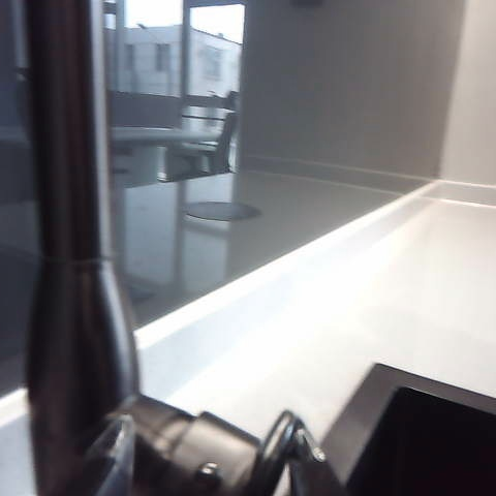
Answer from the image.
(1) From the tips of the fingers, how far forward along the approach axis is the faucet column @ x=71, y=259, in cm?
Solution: 7.1
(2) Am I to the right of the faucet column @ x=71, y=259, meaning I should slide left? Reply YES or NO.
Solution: YES
